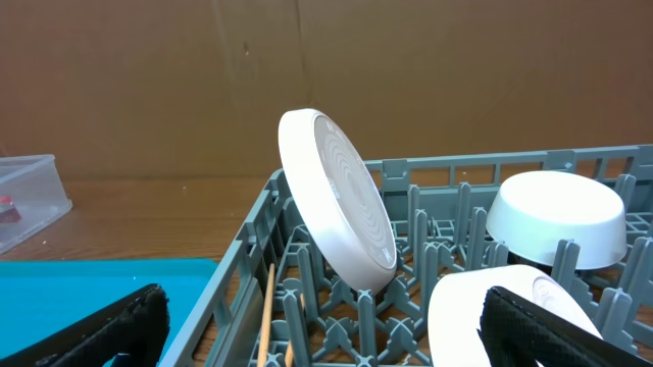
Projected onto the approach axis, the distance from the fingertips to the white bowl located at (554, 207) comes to 185 mm.
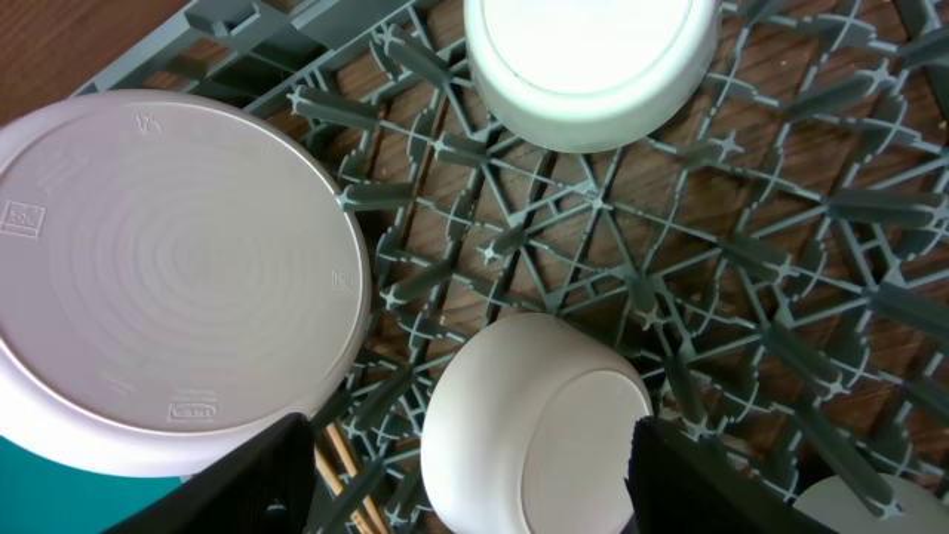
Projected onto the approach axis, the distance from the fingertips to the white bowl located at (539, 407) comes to 81 mm.
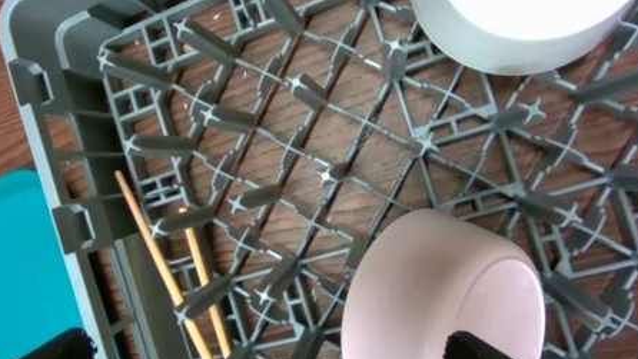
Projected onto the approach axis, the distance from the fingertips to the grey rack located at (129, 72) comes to 226 mm.
